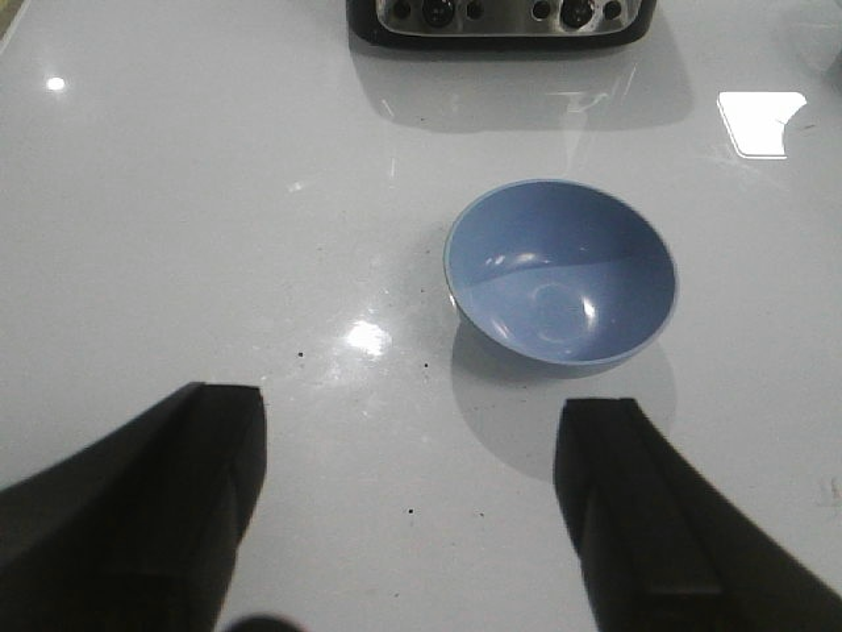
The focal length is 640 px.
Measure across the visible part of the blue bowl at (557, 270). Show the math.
True size ~ 13.2 cm
Opposite edges: (449, 236), (671, 310)
Apparent size = sqrt((671 - 449)**2 + (310 - 236)**2) = 234 px
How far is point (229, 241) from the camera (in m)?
0.452
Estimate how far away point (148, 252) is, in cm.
44.5
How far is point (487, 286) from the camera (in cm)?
42.4
